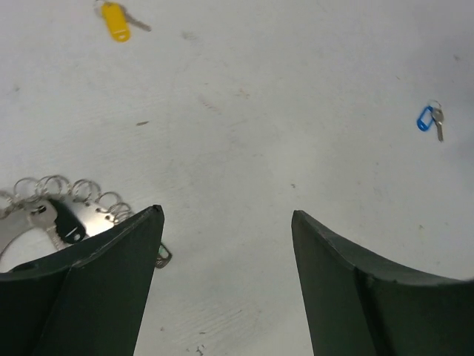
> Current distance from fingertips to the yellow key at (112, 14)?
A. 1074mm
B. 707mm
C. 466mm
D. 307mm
D
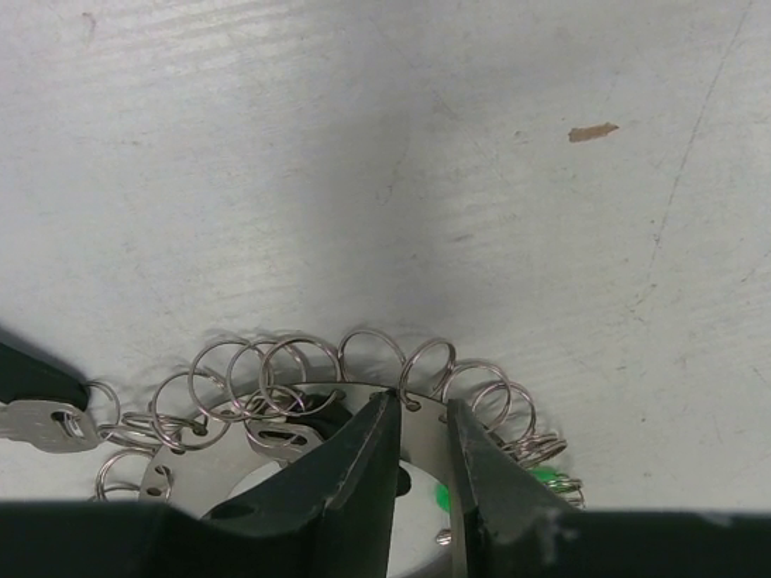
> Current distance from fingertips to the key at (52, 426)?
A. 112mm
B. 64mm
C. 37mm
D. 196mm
A
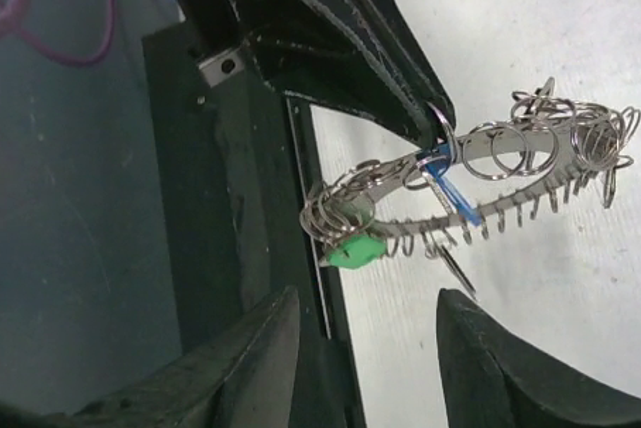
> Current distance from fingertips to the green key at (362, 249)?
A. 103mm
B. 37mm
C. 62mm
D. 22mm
C
